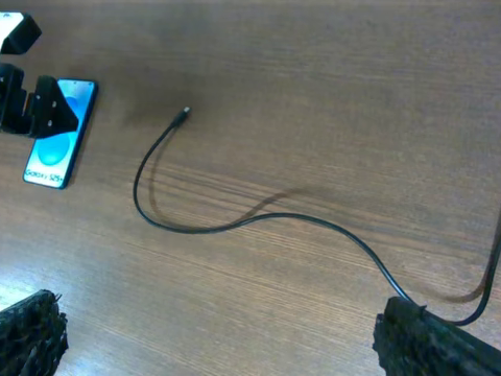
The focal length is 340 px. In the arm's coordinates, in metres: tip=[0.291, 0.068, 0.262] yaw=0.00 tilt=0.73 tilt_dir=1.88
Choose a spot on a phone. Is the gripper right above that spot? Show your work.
Phone: at (53, 155)
Going straight down, the gripper lands at: (294, 287)
Error right in the image ≈ -0.317 m
Error up in the image ≈ 0.170 m
Image right, in the arm's axes = (cos(yaw), sin(yaw)) = (cos(0.00), sin(0.00)) = (1.000, 0.000)
Image up, in the arm's axes = (-sin(yaw), cos(yaw)) = (0.000, 1.000)
Move = error right × image right + error up × image up = -0.317 × (1.000, 0.000) + 0.170 × (0.000, 1.000) = (-0.317, 0.170) m
New position = tip + move = (0.291, 0.068) + (-0.317, 0.170) = (-0.026, 0.238) m
Length of the move = √((-0.317)² + 0.170²) = 0.360 m
Lined up (within 0.02 m)? 0.360 ≥ 0.02, so no
